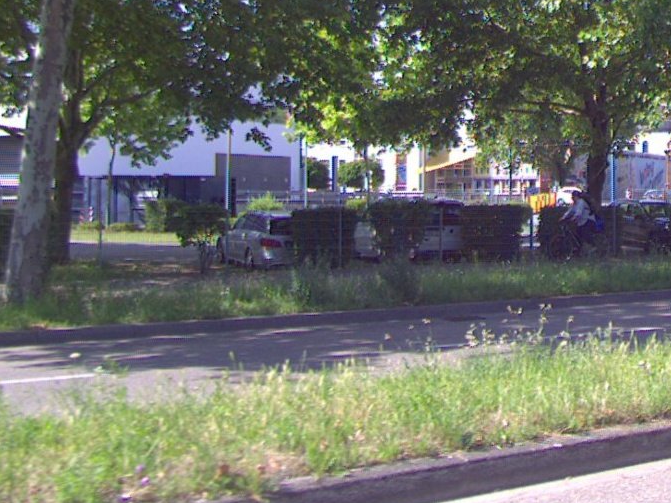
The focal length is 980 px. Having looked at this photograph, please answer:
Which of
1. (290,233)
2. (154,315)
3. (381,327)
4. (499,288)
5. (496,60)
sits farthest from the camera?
(496,60)

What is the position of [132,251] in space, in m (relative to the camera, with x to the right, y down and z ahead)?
(-5.49, -0.07, 29.34)

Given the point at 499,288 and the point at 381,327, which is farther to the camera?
the point at 499,288

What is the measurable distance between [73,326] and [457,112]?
59.4ft

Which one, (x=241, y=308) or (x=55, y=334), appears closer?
(x=55, y=334)

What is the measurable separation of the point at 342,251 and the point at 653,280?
380 inches

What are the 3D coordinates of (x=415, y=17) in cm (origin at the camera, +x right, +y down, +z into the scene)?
(212, -602, 2617)

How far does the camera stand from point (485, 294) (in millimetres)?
13871

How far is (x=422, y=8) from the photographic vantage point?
26.6m

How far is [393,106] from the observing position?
26.1m

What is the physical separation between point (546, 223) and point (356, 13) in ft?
22.9

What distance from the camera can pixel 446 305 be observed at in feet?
44.4

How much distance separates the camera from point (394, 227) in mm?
23564

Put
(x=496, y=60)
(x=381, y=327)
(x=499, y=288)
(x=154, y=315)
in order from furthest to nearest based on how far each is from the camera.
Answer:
(x=496, y=60), (x=499, y=288), (x=154, y=315), (x=381, y=327)

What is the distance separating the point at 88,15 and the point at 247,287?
9489mm

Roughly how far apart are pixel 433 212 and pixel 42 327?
573 inches

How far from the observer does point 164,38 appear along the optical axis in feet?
67.8

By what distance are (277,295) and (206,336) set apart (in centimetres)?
222

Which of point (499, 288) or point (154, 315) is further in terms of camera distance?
point (499, 288)

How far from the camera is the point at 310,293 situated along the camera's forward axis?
535 inches

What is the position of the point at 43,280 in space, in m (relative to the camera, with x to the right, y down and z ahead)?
(-3.65, 0.32, 13.76)

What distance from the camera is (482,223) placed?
24247 millimetres

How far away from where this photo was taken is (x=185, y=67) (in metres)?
21.7
